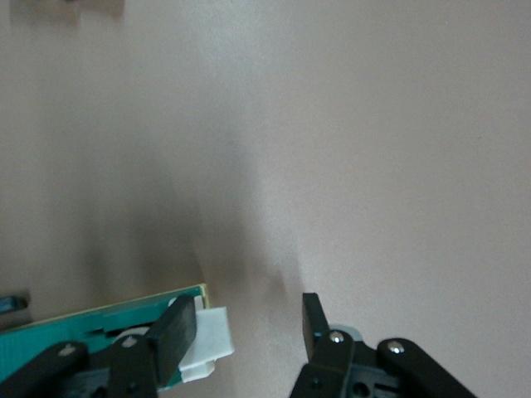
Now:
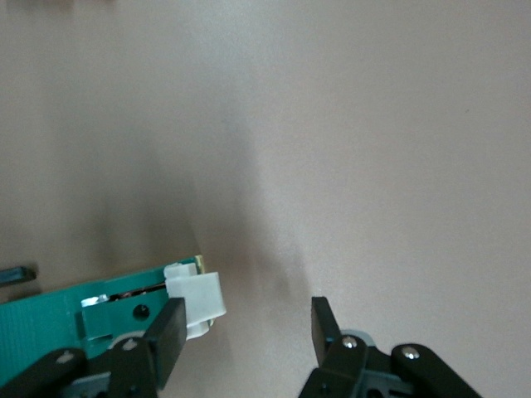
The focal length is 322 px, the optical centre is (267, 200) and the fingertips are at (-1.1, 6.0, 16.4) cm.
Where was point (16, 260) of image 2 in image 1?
[6, 289]
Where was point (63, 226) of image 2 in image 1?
[58, 251]
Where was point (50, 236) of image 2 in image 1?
[44, 262]
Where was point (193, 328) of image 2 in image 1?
[198, 368]
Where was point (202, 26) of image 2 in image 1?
[210, 46]
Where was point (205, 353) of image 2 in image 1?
[207, 389]
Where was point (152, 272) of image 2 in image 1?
[155, 306]
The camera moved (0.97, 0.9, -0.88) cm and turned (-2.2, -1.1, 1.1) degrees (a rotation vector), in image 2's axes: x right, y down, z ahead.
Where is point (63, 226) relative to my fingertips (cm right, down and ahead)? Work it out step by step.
Match in image 1: (58, 251)
Lens distortion: small
With the camera's turn undone = (58, 251) rotated by (2.2, 1.1, -1.1) degrees = (69, 242)
Disparity in y = 242 - 226 = 16 px
Pixels from centre = 242 - 200 = 42 px
Depth = (focal length * move down - pixels from centre * move ahead) / disparity = (322 * 0.9 - 42 * (-0.88)) / 16 = (289.8 - (-36.96)) / 16 = 326.76 / 16 = 20.4 cm
Right of the camera: about -13.1 cm
Down from the camera: about 1.7 cm
Offset = (right, down, depth) - fingertips = (-13.1, 1.7, 20.4) - (-1.1, 6.0, 16.4) = (-12.0, -4.3, 4.0) cm
Would the fingertips close on that exact spot? no
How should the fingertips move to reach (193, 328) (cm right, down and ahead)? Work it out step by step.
Match in image 1: (198, 368)
Lens distortion: small
With the camera's turn undone = (198, 368) rotated by (2.2, 1.1, -1.1) degrees = (209, 353)
Disparity in y = 353 - 328 = 25 px
Pixels from centre = 353 - 200 = 153 px
Depth = (focal length * move down - pixels from centre * move ahead) / disparity = (322 * 0.9 - 153 * (-0.88)) / 25 = (289.8 - (-134.64)) / 25 = 424.44 / 25 = 17.0 cm
Right of the camera = (x - centre x) * depth / focal length = (193 - 267) * 17.0 / 322 = -3.9 cm
Down from the camera = (y - centre y) * depth / focal length = (328 - 200) * 17.0 / 322 = 6.8 cm
Offset = (right, down, depth) - fingertips = (-3.9, 6.8, 17.0) - (-1.1, 6.0, 16.4) = (-2.8, 0.8, 0.6) cm
Would the fingertips close on that exact spot? maybe
